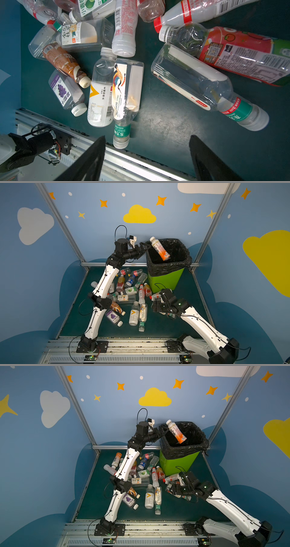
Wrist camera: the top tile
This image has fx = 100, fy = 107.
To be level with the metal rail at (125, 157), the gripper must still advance 114 mm.
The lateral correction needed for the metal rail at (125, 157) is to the left.
